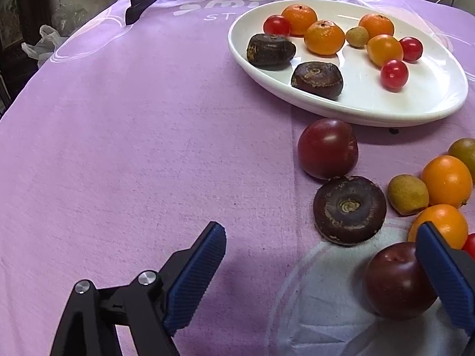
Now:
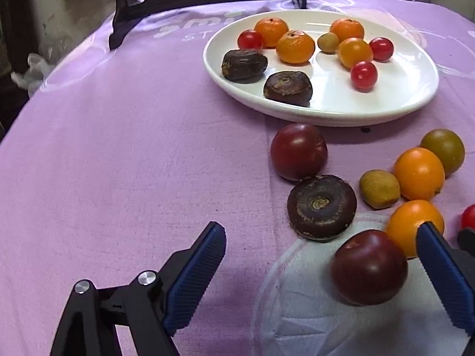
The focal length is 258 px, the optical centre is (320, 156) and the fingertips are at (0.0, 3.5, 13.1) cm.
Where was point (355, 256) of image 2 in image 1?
[389, 268]
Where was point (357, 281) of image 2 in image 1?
[386, 293]
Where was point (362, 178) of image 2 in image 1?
[391, 182]
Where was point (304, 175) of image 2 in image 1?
[333, 174]
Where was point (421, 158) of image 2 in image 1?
[451, 167]
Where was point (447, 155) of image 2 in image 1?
out of view
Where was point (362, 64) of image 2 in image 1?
[393, 63]
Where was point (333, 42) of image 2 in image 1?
[363, 37]
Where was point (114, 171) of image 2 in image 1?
[123, 153]
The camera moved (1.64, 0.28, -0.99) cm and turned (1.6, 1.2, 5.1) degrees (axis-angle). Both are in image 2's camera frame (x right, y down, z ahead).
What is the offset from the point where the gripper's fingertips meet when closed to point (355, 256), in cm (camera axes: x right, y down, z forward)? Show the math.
In image 1: (389, 268)
Lens distortion: too large to triangulate
Depth ≈ 11.8 cm
Right of the camera ≈ 1.7 cm
Down from the camera ≈ 4.9 cm
From the fingertips = (right, down, depth) - fingertips = (1.7, 4.9, 11.8) - (0.0, 3.5, 13.1) = (1.7, 1.4, -1.3) cm
Is that point where the fingertips would close? maybe
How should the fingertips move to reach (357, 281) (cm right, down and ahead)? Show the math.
In image 1: (386, 293)
Lens distortion: too large to triangulate
Depth ≈ 11.2 cm
Right of the camera ≈ 1.8 cm
Down from the camera ≈ 6.0 cm
From the fingertips = (right, down, depth) - fingertips = (1.8, 6.0, 11.2) - (0.0, 3.5, 13.1) = (1.8, 2.5, -1.9) cm
Is that point where the fingertips would close? no
